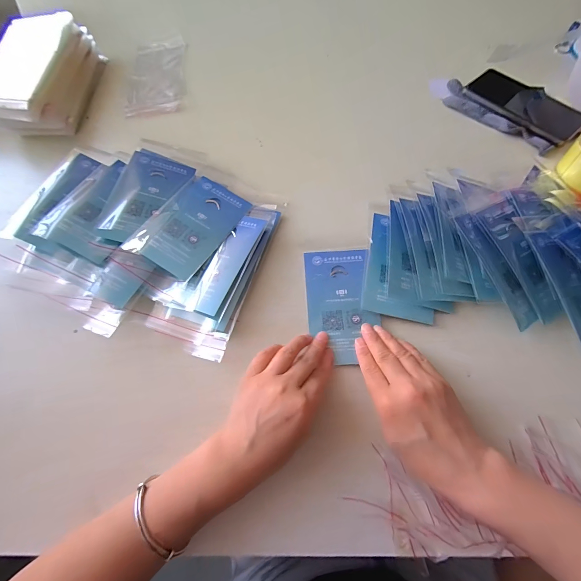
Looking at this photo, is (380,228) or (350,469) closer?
(350,469)

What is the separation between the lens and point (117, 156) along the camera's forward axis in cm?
39.8

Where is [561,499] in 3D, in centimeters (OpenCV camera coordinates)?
(19.9, 15.4, 21.7)

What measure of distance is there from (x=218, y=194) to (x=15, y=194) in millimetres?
337

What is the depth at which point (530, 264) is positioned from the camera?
1.037 feet

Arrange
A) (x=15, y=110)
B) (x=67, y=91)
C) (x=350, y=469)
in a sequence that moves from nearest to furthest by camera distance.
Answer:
(x=350, y=469) → (x=15, y=110) → (x=67, y=91)

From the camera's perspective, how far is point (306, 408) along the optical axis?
10.06 inches

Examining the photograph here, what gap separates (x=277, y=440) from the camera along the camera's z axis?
0.250 meters

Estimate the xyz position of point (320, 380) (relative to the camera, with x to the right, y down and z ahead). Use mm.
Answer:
(29, 88, 289)

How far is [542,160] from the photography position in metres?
0.408

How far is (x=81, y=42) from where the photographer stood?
0.503 metres

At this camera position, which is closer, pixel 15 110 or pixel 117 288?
pixel 117 288

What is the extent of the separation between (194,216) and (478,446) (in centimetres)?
37.2

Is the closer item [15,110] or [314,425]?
[314,425]

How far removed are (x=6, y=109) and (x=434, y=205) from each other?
596 millimetres

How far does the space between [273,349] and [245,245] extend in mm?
132

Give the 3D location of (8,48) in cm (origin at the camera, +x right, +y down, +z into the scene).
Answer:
(-44.8, -38.4, 46.9)

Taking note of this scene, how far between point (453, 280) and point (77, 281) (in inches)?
16.25

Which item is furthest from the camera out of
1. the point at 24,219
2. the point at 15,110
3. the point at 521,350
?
the point at 15,110

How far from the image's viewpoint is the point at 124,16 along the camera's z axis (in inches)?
29.02

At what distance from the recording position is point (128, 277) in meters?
0.335

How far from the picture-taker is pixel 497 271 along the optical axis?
31.3cm

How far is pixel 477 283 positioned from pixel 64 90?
0.644m
